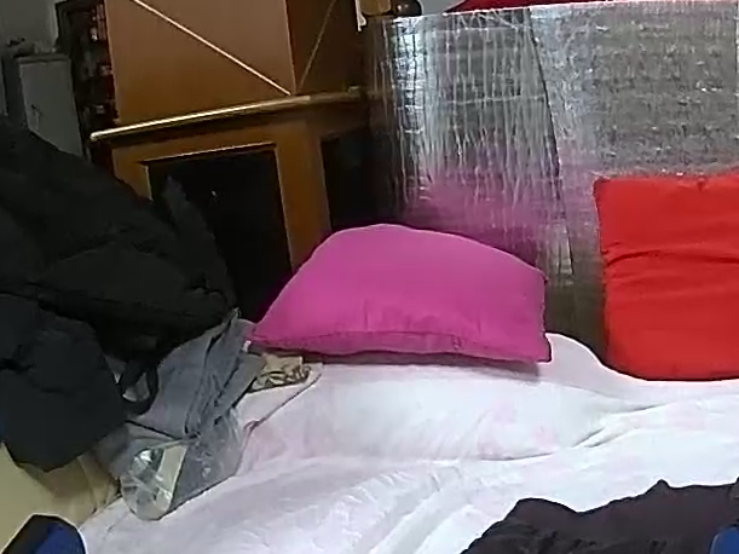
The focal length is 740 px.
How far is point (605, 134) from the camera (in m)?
1.228
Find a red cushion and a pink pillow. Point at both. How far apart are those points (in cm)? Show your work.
Red cushion: pixel (714, 266), depth ≈ 110.3 cm
Pink pillow: pixel (379, 288), depth ≈ 97.4 cm
Offset in the image plane ≈ 53.0 cm
Depth offset = 110.3 − 97.4 = 12.9 cm
Distance = √(offset in the image plane² + depth offset²) = √(53.0² + 12.9²) = 54.5 cm
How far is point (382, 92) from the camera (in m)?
1.303
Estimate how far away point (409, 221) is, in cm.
137.3
